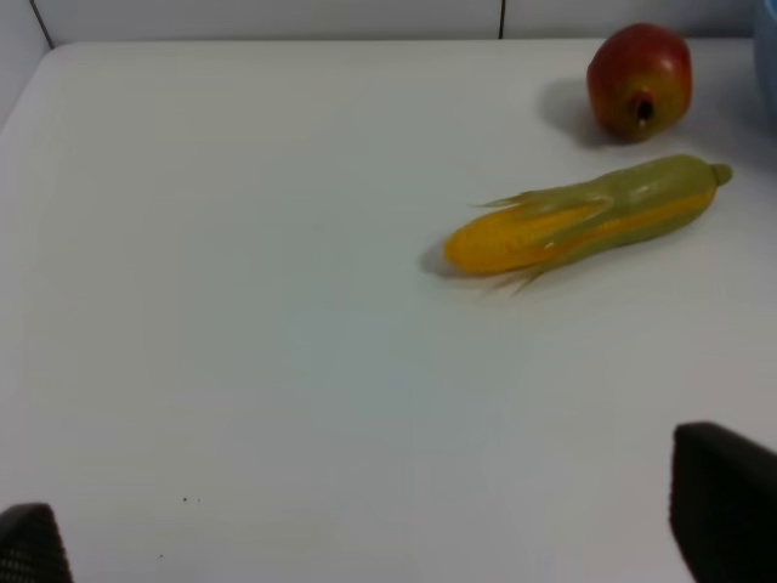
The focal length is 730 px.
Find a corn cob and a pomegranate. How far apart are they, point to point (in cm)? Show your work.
Corn cob: pixel (582, 230), depth ≈ 41.8 cm
Pomegranate: pixel (640, 81), depth ≈ 46.8 cm
Difference across the image ≈ 10.9 cm
Depth difference = 46.8 - 41.8 = 5.0 cm
Straight-line distance = sqrt(difference across the image^2 + depth difference^2) = sqrt(10.9^2 + 5.0^2) = 12.0 cm
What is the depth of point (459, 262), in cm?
42.1
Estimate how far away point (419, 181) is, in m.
0.496
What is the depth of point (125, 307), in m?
0.428
